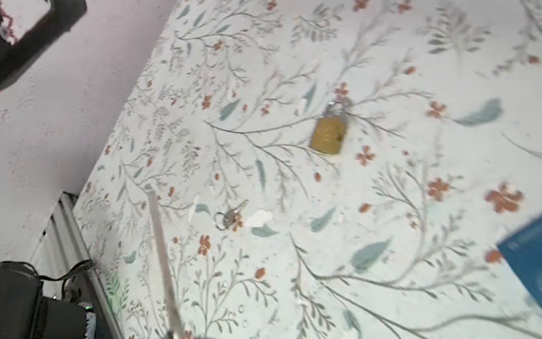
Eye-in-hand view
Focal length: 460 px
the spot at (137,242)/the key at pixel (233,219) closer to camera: The key at pixel (233,219).
